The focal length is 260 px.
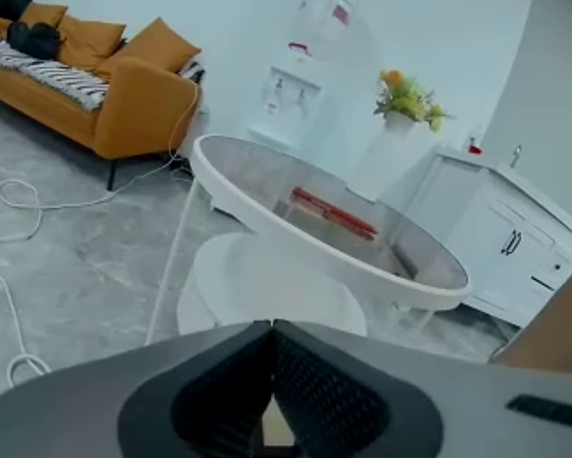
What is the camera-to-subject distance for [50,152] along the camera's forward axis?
0.938m

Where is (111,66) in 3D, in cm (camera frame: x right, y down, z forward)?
(-91.5, -83.2, 106.0)

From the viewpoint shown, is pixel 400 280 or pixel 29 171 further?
pixel 29 171

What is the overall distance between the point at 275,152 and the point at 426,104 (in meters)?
0.421

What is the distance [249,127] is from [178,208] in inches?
18.77

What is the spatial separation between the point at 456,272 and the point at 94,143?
1169mm

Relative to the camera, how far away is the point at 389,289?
0.276 metres

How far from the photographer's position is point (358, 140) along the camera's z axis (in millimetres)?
1379

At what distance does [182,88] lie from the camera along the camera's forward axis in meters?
1.096

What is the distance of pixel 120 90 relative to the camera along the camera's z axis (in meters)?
0.750

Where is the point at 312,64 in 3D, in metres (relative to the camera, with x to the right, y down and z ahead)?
(0.122, -0.694, 0.993)

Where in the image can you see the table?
[317,221]

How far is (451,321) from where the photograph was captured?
1.346 m

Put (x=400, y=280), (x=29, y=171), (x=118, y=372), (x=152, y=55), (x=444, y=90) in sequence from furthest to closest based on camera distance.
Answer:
(x=444, y=90), (x=152, y=55), (x=29, y=171), (x=400, y=280), (x=118, y=372)

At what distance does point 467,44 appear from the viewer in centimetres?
112.2

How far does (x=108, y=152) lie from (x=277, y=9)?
1128mm

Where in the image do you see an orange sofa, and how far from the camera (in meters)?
(152, 108), 0.955 meters

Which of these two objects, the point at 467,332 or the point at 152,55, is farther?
the point at 467,332

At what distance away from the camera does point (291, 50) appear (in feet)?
3.261
